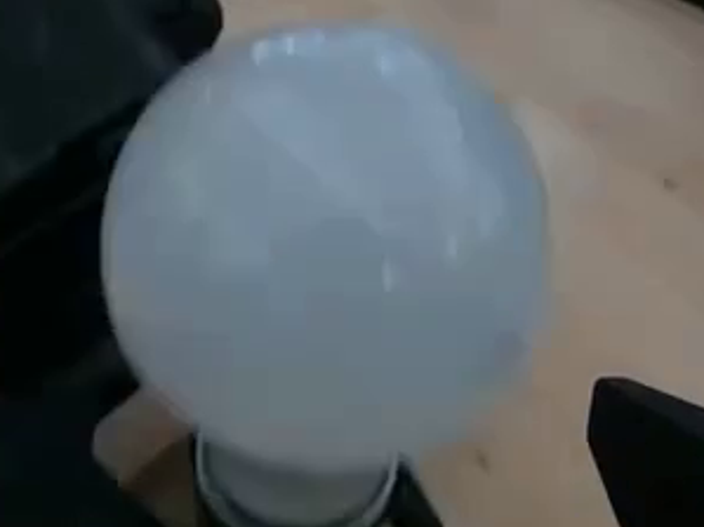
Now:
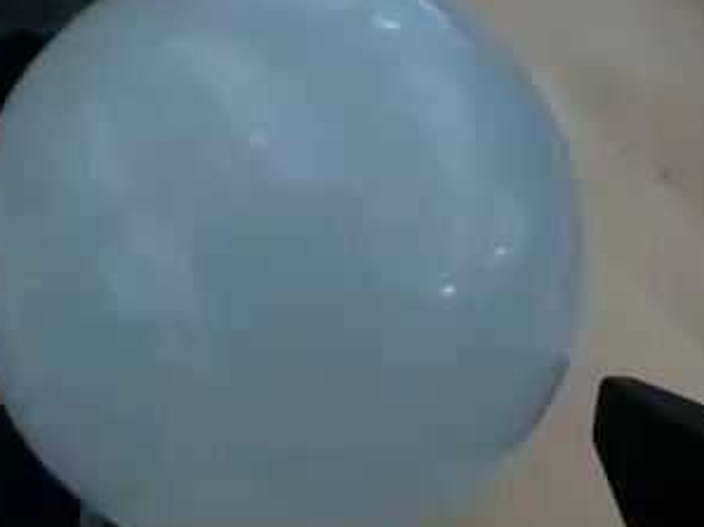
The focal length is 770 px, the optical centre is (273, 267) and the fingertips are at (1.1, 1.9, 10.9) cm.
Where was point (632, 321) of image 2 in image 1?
[652, 313]
